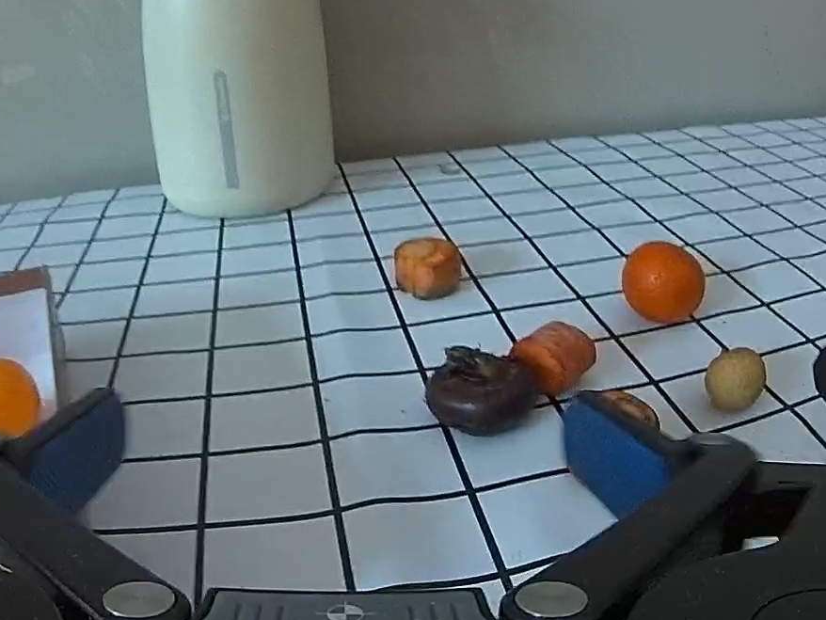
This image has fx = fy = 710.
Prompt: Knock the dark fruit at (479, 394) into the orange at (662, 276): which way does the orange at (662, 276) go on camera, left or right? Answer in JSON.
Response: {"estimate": "right"}

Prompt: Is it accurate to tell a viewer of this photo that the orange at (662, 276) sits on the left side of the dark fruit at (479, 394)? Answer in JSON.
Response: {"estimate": "no"}

